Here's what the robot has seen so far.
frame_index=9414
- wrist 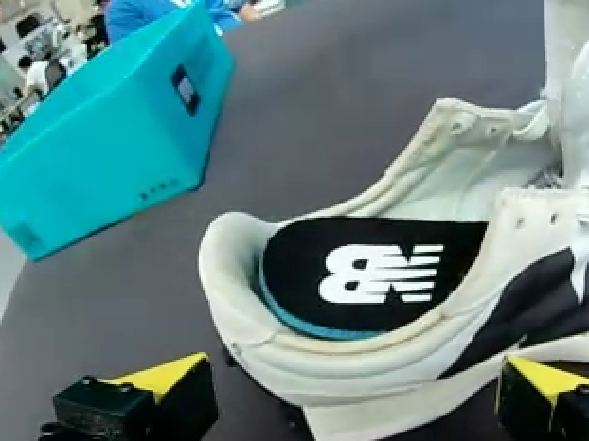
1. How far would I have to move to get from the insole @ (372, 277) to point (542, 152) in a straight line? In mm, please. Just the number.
90
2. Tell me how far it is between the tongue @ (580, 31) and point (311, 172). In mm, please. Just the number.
263
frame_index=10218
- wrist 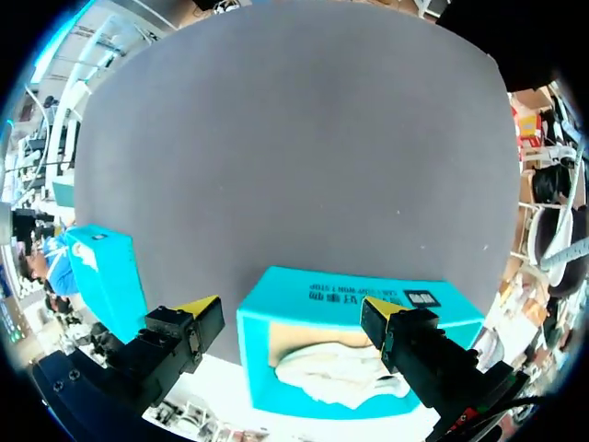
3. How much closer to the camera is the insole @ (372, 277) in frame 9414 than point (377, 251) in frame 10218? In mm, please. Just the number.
156
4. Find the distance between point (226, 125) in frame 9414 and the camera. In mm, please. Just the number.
496
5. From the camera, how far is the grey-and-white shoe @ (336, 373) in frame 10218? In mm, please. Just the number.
281
